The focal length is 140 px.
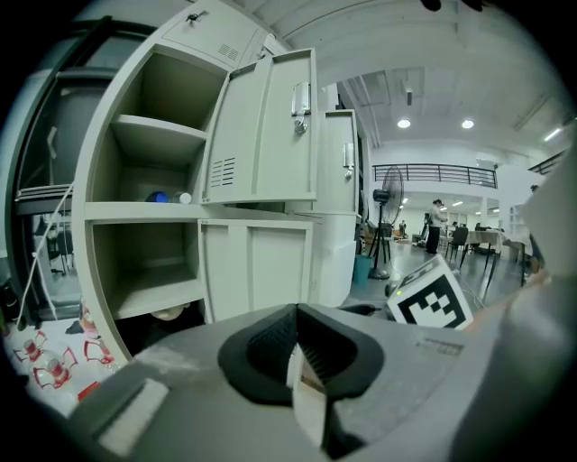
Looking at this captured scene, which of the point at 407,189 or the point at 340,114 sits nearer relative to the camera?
the point at 340,114

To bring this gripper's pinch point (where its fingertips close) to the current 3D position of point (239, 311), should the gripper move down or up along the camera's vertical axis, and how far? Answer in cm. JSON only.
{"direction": "down", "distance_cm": 11.1}

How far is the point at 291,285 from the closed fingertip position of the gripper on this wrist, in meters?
0.11

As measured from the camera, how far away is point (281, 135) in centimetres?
21.7

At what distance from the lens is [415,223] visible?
4575 mm

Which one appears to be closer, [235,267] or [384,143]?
[235,267]

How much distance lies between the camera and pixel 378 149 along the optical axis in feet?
16.49

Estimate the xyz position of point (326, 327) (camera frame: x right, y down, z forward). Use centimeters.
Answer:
(2.0, 5.4, 7.0)

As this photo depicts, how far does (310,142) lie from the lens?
0.668 feet

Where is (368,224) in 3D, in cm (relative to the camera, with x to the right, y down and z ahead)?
(151.7, -22.3, 252.0)

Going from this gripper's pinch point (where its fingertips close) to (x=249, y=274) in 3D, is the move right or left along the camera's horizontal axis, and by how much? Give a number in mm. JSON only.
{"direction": "left", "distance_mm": 87}

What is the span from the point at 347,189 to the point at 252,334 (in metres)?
0.47

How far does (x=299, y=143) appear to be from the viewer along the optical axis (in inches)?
8.23

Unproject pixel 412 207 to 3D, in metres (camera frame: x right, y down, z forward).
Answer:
(5.115, -1.208, 4.647)

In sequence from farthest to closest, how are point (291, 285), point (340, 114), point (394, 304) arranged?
point (340, 114) → point (291, 285) → point (394, 304)

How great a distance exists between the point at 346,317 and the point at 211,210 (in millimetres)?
325

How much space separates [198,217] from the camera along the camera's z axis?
265mm

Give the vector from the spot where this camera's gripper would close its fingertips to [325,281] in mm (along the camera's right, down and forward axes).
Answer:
(187, 221, 671)

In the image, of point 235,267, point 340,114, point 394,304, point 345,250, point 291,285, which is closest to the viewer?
point 394,304

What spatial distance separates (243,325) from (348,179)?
1.608 feet

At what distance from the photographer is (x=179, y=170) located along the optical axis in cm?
47.8

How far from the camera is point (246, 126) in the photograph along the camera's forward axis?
8.96 inches

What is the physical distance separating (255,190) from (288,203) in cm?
26.2

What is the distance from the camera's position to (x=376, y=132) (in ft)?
14.10

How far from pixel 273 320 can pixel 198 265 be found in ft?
1.37

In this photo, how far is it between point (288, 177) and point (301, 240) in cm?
10.7

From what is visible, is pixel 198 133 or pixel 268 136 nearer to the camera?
pixel 268 136
